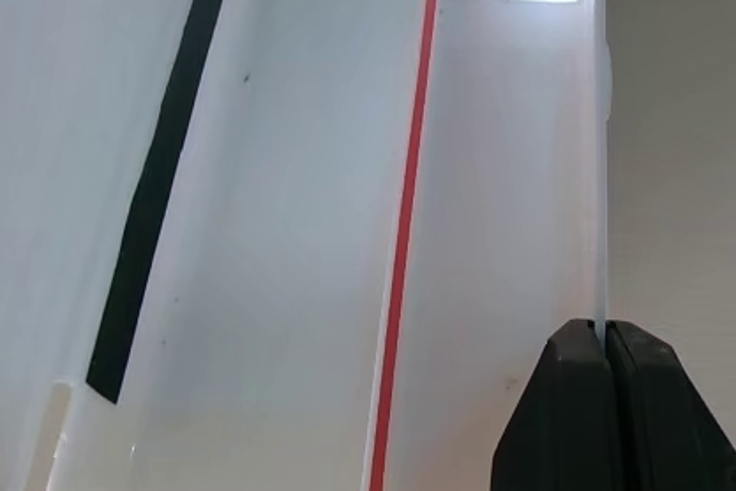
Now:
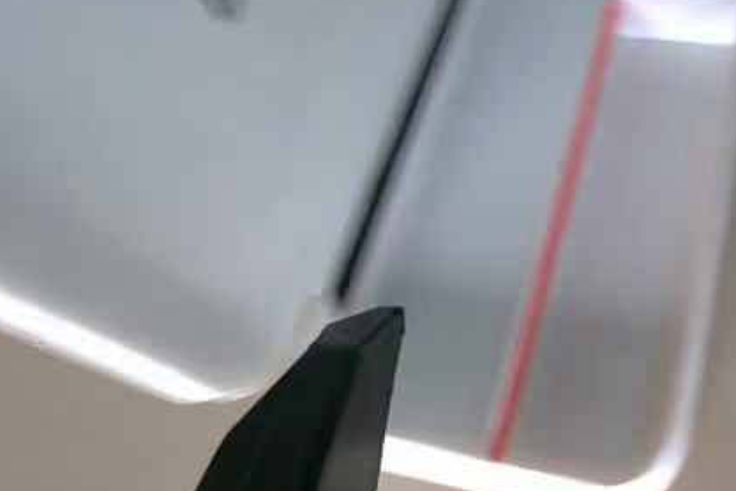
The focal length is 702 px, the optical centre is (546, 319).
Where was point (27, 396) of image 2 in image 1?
out of view
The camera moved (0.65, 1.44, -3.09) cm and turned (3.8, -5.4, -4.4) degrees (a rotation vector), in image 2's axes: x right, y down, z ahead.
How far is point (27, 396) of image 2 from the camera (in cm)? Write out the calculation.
In image 1: out of view, so can't triangulate
Depth ≈ 20.5 cm
